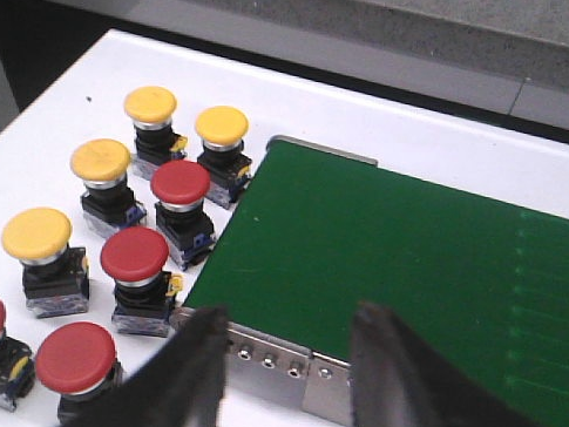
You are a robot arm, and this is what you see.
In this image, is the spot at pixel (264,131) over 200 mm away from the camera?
Yes.
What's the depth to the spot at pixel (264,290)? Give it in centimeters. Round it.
33 cm.
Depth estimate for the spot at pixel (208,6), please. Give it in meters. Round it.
0.56 m.
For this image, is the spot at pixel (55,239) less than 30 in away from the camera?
Yes.
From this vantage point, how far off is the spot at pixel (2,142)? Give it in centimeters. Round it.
49 cm.
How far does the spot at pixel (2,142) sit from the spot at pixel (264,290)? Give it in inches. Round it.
12 in.
